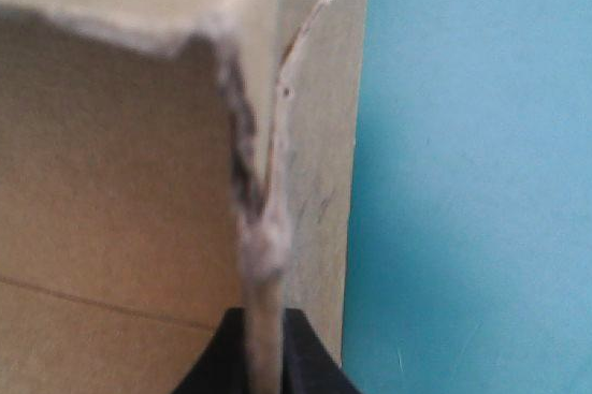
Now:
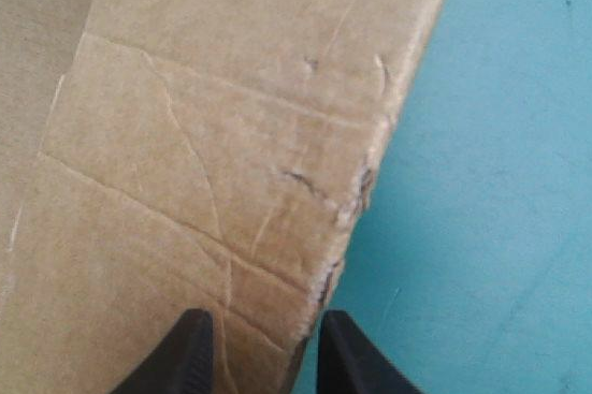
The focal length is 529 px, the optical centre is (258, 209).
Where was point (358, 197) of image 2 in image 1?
moved
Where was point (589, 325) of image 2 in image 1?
out of view
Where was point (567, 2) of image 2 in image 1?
out of view
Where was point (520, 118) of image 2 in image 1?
out of view
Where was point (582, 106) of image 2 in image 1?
out of view
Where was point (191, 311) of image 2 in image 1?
on the gripper
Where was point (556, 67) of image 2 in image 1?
out of view
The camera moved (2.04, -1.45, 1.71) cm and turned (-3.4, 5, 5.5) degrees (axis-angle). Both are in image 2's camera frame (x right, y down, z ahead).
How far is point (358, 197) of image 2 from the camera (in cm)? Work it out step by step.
Match in image 1: it moved, so can't triangulate
Estimated depth ≈ 11.0 cm
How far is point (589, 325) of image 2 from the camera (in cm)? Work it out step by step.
Match in image 1: out of view, so can't triangulate
Estimated depth ≈ 20.5 cm
